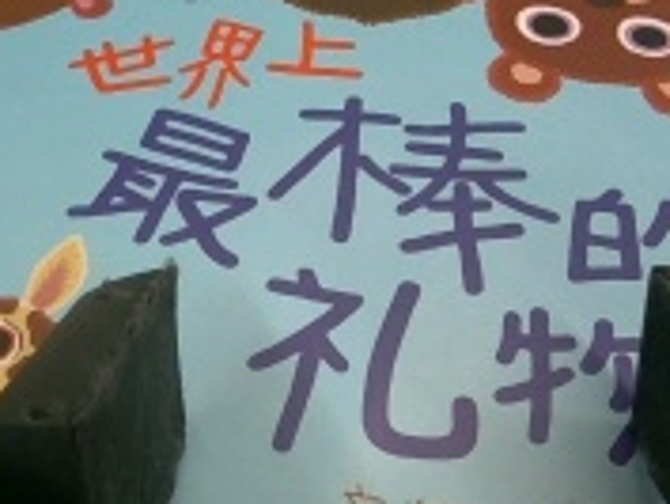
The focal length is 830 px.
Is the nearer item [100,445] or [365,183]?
[100,445]

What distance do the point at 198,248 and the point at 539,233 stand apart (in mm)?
52

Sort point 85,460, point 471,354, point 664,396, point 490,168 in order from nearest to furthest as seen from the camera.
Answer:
point 85,460 < point 664,396 < point 471,354 < point 490,168

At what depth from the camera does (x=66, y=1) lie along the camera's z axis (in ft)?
0.527

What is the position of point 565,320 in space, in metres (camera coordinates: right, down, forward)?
(0.033, 0.010, 0.116)

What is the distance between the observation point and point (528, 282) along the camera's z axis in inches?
4.73

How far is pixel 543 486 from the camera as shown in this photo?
0.333 ft

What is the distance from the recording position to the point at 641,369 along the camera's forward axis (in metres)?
0.095

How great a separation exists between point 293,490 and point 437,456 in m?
0.019

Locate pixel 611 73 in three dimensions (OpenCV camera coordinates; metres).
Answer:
(0.049, -0.031, 0.146)

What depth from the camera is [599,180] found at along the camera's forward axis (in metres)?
0.131

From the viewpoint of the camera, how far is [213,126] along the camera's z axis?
0.458ft

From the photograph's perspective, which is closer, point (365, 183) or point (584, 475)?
point (584, 475)

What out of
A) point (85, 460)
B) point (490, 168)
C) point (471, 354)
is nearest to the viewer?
point (85, 460)

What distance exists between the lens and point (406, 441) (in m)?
0.105

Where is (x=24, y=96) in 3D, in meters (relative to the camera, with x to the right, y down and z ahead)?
(-0.054, -0.027, 0.145)

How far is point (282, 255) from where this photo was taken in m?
0.124

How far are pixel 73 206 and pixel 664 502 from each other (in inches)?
3.74

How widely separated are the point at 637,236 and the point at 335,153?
4.9 cm

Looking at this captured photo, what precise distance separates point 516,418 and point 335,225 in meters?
0.040

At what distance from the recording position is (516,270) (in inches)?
4.76

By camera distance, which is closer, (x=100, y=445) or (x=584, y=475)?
(x=100, y=445)

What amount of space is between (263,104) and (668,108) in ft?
0.228
